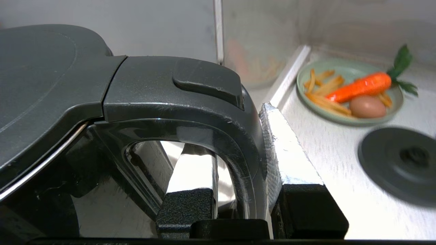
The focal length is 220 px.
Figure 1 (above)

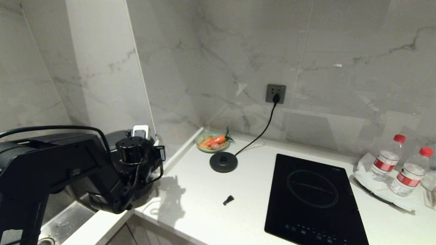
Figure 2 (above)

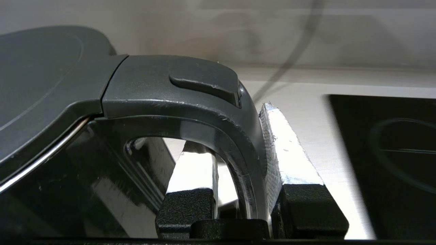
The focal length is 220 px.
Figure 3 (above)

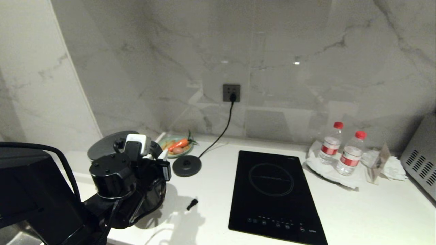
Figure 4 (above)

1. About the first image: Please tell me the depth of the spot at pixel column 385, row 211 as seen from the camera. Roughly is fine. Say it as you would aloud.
thirty centimetres
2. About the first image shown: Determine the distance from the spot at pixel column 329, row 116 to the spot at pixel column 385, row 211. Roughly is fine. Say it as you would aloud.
eighteen centimetres
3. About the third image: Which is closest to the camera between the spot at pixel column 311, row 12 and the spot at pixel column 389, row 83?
the spot at pixel column 311, row 12
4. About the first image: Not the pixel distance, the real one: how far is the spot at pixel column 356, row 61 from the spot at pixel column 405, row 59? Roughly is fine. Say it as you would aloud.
nine centimetres
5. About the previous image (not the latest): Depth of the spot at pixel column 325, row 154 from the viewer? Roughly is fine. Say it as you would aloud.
forty-four centimetres
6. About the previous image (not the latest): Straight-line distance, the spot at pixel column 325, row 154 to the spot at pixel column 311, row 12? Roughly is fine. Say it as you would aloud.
thirty-one centimetres
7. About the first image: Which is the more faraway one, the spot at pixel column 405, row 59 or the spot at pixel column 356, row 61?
the spot at pixel column 356, row 61
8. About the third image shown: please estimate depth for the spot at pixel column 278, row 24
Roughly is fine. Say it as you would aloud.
fifty-one centimetres
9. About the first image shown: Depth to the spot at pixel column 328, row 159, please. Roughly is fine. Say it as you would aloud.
thirty-six centimetres
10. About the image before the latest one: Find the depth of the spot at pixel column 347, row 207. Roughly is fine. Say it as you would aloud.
thirty-six centimetres
